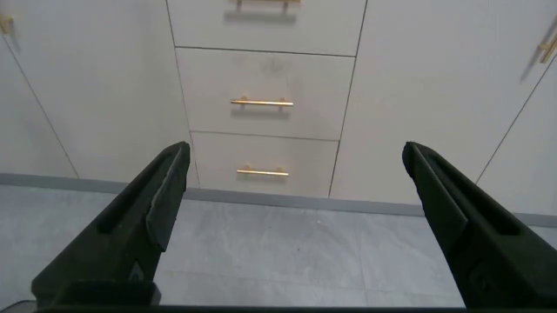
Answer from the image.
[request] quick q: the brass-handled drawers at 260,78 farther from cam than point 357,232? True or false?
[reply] false
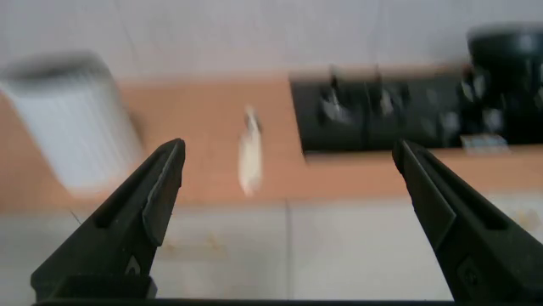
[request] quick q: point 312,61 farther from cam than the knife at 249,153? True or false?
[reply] true
